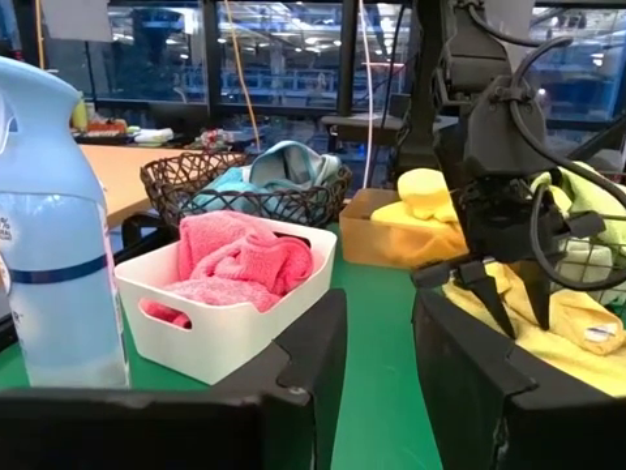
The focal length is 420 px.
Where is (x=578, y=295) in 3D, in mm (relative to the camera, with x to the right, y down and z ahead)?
(285, 65, 434)

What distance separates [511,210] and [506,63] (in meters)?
0.157

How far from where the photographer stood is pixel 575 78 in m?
2.940

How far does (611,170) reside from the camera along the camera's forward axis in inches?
26.36

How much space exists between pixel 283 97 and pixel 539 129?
10.661 ft

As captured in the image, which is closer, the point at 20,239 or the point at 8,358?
the point at 20,239

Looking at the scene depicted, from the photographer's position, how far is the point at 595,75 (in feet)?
9.480

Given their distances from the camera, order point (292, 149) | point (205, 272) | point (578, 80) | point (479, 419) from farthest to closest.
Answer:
point (578, 80)
point (292, 149)
point (205, 272)
point (479, 419)

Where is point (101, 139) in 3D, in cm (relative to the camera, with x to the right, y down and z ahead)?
(-102.9, -46.7, 210.9)

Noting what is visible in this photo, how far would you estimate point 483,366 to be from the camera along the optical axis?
0.067 m

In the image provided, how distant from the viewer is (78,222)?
0.830ft

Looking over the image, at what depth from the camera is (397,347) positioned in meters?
0.408

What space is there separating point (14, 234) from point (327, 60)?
3.331 m

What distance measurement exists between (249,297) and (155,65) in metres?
3.511

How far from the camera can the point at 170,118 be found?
2398mm

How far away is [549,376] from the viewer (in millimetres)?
62

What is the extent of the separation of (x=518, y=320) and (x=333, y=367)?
15.98 inches

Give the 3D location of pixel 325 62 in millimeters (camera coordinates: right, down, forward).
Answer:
(100, -1338, 3277)

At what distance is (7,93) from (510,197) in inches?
13.57

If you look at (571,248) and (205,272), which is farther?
(571,248)

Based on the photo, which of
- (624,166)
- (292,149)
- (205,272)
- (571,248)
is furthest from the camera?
(624,166)

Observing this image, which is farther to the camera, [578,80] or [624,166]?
[578,80]

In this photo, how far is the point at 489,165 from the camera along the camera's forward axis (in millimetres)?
315
